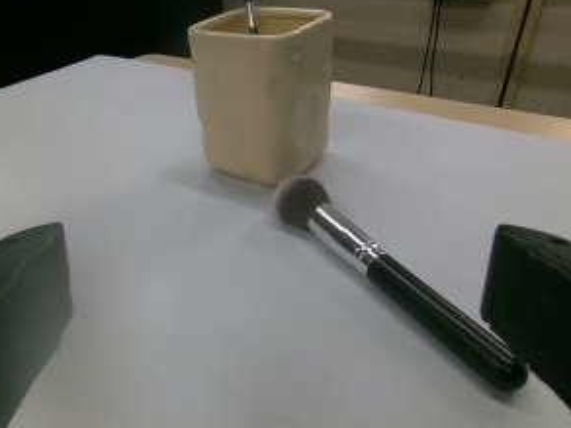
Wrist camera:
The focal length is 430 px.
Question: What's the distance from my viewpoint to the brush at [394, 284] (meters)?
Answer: roughly 0.218 m

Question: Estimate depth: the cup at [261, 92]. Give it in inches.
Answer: roughly 10.5 in

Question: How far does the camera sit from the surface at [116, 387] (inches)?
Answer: roughly 7.2 in

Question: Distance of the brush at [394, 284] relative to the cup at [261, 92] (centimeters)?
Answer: roughly 14.0 cm

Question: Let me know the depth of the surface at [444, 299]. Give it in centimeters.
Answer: roughly 20.5 cm

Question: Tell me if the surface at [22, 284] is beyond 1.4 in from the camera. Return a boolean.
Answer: true

